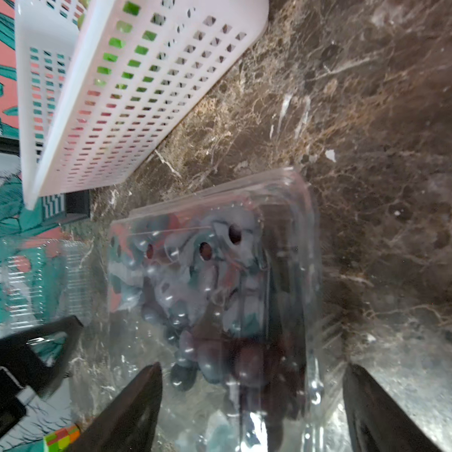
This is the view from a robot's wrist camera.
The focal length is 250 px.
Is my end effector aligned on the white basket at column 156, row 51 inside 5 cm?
no
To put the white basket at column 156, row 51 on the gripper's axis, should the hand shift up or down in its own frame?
up
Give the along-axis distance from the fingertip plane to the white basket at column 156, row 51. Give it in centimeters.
11.5
